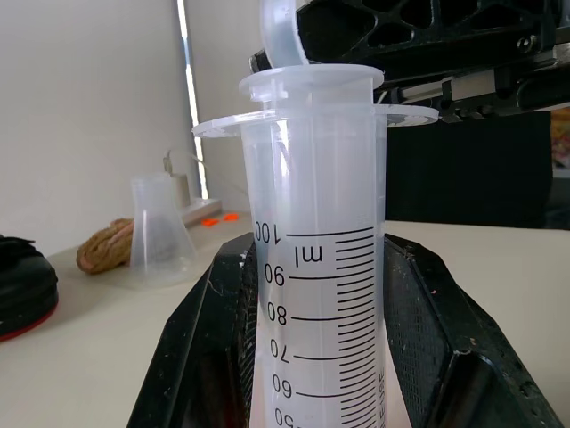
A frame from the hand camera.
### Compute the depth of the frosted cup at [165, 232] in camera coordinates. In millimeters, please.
437 millimeters

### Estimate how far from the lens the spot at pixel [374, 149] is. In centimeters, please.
8.4 centimeters

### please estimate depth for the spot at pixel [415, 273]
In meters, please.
0.074 meters

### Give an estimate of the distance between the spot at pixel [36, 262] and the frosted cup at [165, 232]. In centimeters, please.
14.0 centimeters

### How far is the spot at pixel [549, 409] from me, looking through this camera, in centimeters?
5.3 centimeters

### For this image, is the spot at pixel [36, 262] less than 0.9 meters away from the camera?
Yes

